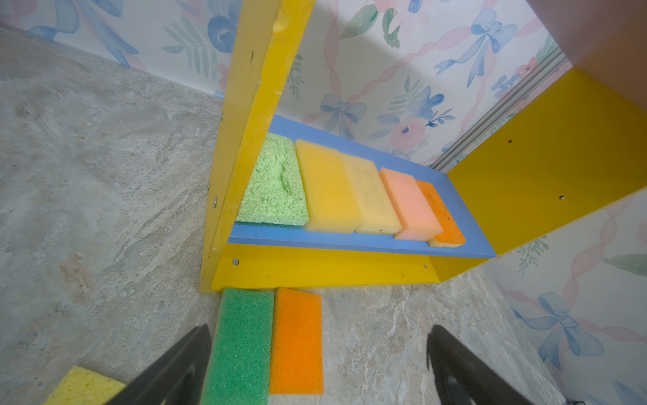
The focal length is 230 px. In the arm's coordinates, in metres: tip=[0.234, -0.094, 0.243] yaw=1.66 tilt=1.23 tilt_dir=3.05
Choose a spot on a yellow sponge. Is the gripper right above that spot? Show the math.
Yellow sponge: at (333, 208)
Spot straight below the gripper: (223, 388)
Error right in the image ~ 0.054 m
Error up in the image ~ 0.138 m
Image right, in the arm's axes = (cos(yaw), sin(yaw)) = (cos(1.66), sin(1.66)) = (-0.089, 0.996)
Image up, in the arm's axes = (-sin(yaw), cos(yaw)) = (-0.996, -0.089)
Move = error right * image right + error up * image up = 0.054 * (-0.089, 0.996) + 0.138 * (-0.996, -0.089) = (-0.142, 0.042) m
Goal = tip + move = (0.234, -0.094) + (-0.142, 0.042) = (0.092, -0.052) m
Length of the move = sqrt((-0.142)**2 + 0.042**2) = 0.148 m
Lined up (within 0.02 m)? 0.148 >= 0.02, so no
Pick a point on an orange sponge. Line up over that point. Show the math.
Orange sponge: at (295, 360)
Spot straight below the gripper: (223, 388)
Error right in the image ~ 0.080 m
Error up in the image ~ 0.029 m
Image right, in the arm's axes = (cos(yaw), sin(yaw)) = (cos(1.66), sin(1.66)) = (-0.089, 0.996)
Image up, in the arm's axes = (-sin(yaw), cos(yaw)) = (-0.996, -0.089)
Move = error right * image right + error up * image up = 0.080 * (-0.089, 0.996) + 0.029 * (-0.996, -0.089) = (-0.036, 0.077) m
Goal = tip + move = (0.234, -0.094) + (-0.036, 0.077) = (0.198, -0.017) m
Length of the move = sqrt((-0.036)**2 + 0.077**2) = 0.085 m
Lined up before the move (within 0.02 m)? 0.085 >= 0.02, so no
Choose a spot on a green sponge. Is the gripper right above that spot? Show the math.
Green sponge: at (273, 203)
Spot straight below the gripper: (223, 388)
Error right in the image ~ -0.011 m (measured in the arm's xy plane; from this camera angle, the point appears right of the landing spot)
Error up in the image ~ 0.124 m
Image right, in the arm's axes = (cos(yaw), sin(yaw)) = (cos(1.66), sin(1.66)) = (-0.089, 0.996)
Image up, in the arm's axes = (-sin(yaw), cos(yaw)) = (-0.996, -0.089)
Move = error right * image right + error up * image up = -0.011 * (-0.089, 0.996) + 0.124 * (-0.996, -0.089) = (-0.123, -0.022) m
Goal = tip + move = (0.234, -0.094) + (-0.123, -0.022) = (0.111, -0.116) m
Length of the move = sqrt((-0.123)**2 + (-0.022)**2) = 0.125 m
Lined up (within 0.02 m)? 0.125 >= 0.02, so no
